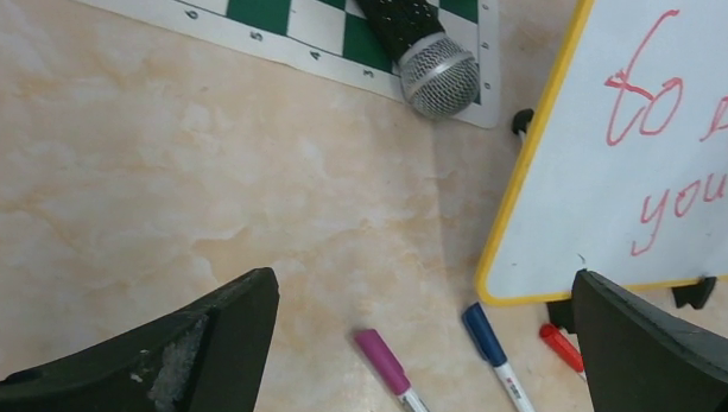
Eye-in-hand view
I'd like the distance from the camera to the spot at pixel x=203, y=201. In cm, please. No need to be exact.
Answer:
Around 28 cm
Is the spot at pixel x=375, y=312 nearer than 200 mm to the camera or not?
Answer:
No
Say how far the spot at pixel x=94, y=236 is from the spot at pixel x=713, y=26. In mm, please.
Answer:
Around 335 mm
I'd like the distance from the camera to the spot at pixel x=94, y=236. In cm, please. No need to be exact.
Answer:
Around 26 cm
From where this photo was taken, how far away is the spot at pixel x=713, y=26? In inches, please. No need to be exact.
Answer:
Around 10 in
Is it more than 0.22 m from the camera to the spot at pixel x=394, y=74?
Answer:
Yes
